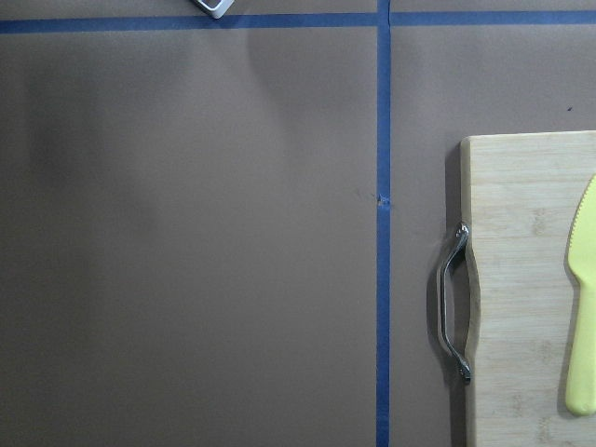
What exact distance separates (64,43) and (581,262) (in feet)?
1.344

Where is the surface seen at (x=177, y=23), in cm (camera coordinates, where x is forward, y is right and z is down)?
(32.2, -9.0, -15.1)

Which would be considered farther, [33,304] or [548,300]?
[33,304]

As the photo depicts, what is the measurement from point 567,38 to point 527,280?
18.0cm

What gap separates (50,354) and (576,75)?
0.447 m

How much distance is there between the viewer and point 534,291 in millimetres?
308

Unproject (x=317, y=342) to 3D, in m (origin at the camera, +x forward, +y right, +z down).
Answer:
(0.327, 0.014, 0.088)

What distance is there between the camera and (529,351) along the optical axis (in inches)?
12.20

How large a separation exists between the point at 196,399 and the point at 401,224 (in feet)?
0.671

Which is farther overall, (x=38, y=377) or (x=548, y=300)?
(x=38, y=377)

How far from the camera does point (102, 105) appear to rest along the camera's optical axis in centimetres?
32.5

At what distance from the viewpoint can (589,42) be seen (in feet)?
1.035

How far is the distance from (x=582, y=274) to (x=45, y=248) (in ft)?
1.293

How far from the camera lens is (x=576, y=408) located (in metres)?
0.305

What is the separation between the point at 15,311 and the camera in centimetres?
33.1

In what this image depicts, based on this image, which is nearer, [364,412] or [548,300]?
[548,300]

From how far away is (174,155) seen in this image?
0.325 metres

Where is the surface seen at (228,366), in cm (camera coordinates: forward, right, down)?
(32.9, -5.3, 10.7)

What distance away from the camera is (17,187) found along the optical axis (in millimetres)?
328

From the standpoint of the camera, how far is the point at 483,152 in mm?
307

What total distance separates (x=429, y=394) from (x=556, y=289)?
119 mm
